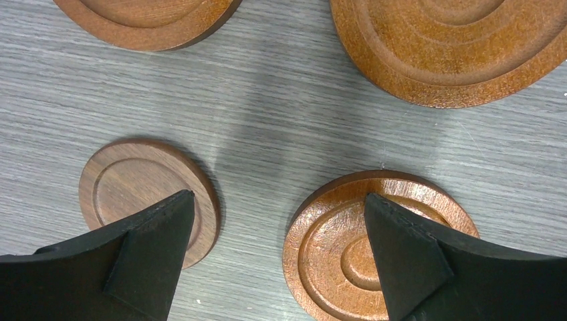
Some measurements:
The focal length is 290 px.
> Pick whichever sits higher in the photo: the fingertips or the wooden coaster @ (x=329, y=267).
The fingertips are higher in the photo.
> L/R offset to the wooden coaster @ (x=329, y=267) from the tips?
Laterally, the wooden coaster @ (x=329, y=267) lies away from the gripper tips by 3.0 cm right.
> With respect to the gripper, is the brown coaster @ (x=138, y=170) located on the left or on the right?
In the photo, the brown coaster @ (x=138, y=170) is found to the left of the gripper.
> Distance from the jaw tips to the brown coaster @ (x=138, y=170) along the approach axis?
Counting only the direction the gripper points, the brown coaster @ (x=138, y=170) is ahead of the jaw tips by 2.1 cm.
